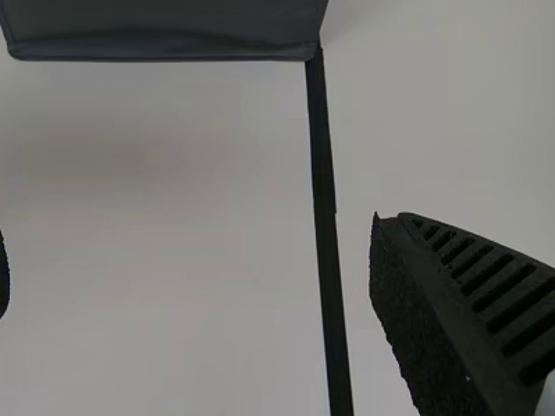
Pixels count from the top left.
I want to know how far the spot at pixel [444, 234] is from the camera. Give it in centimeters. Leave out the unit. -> 10.5
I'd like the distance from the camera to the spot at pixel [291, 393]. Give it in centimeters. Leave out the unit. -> 41.2
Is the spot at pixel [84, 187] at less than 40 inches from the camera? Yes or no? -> yes
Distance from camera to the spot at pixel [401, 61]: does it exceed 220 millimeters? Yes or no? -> yes
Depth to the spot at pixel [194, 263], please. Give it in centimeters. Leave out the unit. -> 44.2
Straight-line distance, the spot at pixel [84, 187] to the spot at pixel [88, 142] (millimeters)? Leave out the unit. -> 44
